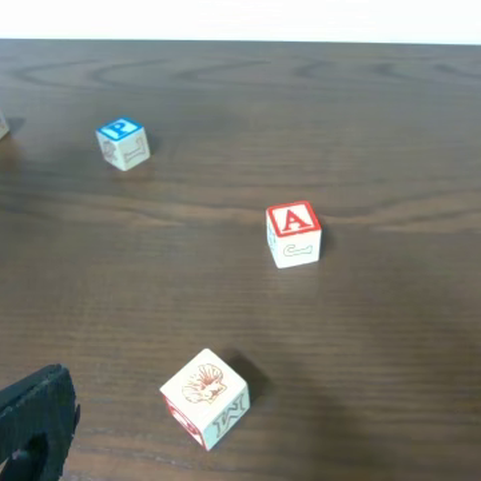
Could you work out how far sideways the hand needs to shift to line up with the block seen at (205, 393)? Reply in plain English.
Answer:
In the left-right direction, the block seen at (205, 393) is displaced from the claw by 35 mm left.
how far is the block seen at (205, 393) in front of gripper along the direction its pointing
Reply in plain English.
Answer:
To be level with the block seen at (205, 393), the gripper must still advance 82 mm.
